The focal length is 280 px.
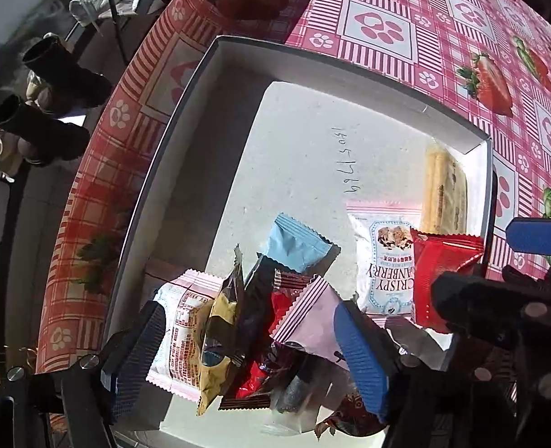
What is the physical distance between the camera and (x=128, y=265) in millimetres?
140

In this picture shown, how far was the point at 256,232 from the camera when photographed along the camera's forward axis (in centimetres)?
16.9

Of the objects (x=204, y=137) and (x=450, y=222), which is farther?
(x=204, y=137)

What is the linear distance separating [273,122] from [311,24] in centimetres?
10.8

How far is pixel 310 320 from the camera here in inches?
5.27

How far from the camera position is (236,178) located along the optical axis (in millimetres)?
172

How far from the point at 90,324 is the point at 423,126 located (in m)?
0.269

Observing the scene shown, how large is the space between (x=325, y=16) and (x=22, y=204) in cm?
91.6

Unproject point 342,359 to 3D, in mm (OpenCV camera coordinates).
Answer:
(38, 73, 135)

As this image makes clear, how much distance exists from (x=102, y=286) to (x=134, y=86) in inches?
5.08

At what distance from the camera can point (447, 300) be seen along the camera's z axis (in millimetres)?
78

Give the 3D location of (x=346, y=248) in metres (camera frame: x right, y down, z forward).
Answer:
(0.044, 0.015, 0.169)

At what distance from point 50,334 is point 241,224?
14.0cm

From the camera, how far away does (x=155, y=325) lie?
3.83 inches

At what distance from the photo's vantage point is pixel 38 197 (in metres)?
0.604

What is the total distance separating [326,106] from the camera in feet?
0.586

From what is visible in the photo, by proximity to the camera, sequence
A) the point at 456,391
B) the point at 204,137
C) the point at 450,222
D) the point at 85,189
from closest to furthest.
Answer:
the point at 456,391, the point at 85,189, the point at 450,222, the point at 204,137

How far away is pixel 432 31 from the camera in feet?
0.644

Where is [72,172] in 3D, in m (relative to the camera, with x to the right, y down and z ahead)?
(-0.566, -0.152, 0.625)

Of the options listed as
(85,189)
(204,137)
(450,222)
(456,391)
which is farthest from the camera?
(204,137)

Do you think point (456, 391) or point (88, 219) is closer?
point (456, 391)

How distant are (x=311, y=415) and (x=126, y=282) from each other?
146mm

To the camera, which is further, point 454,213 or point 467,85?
point 467,85
